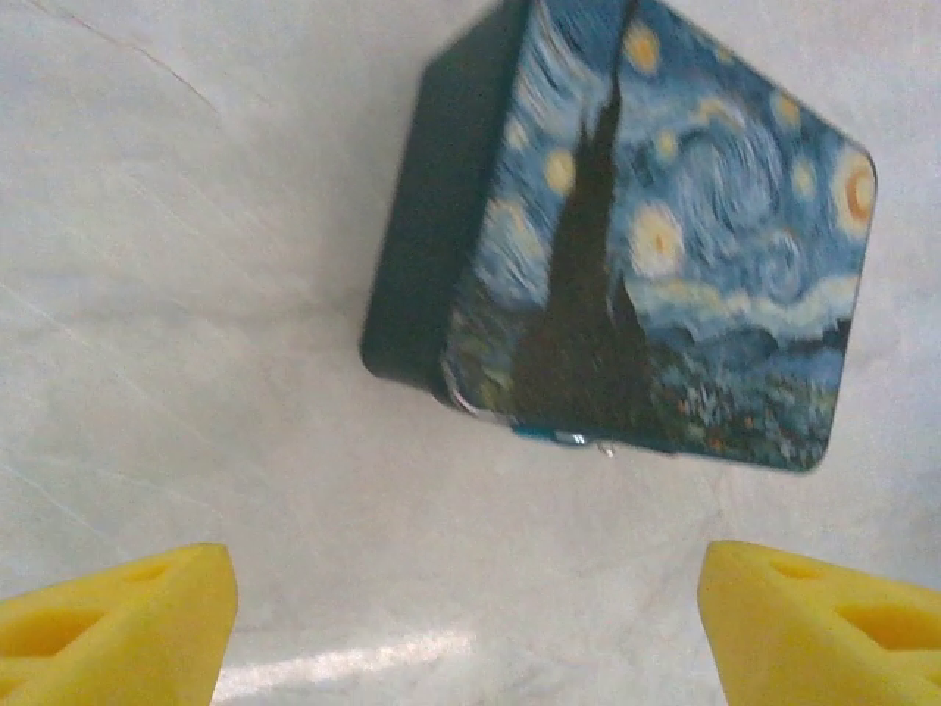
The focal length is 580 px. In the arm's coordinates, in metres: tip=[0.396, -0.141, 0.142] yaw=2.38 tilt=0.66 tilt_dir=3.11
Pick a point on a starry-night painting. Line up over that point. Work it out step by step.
Starry-night painting: at (657, 287)
Going straight down, the gripper lands at: (285, 449)
Error right in the picture ≈ 0.092 m
Error up in the picture ≈ 0.052 m
Picture right, in the arm's axes = (cos(yaw), sin(yaw)) = (cos(2.38), sin(2.38)) = (-0.724, 0.690)
Picture up, in the arm's axes = (-sin(yaw), cos(yaw)) = (-0.690, -0.724)
Move = error right × picture right + error up × picture up = 0.092 × (-0.724, 0.690) + 0.052 × (-0.690, -0.724) = (-0.102, 0.026) m
New position = tip + move = (0.396, -0.141) + (-0.102, 0.026) = (0.294, -0.115) m
Length of the move = √((-0.102)² + 0.026²) = 0.105 m
Already lined up (within 0.02 m)? 0.105 ≥ 0.02, so no
